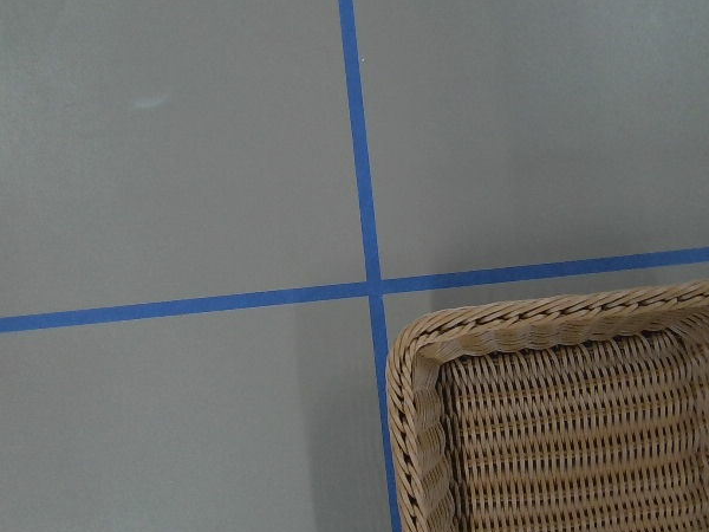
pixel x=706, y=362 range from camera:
14.0 in
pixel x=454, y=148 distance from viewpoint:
15.2 in
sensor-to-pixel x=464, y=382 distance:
14.2 in
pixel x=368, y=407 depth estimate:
14.8 in
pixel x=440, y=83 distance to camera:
15.3 in
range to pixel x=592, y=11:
15.5 in
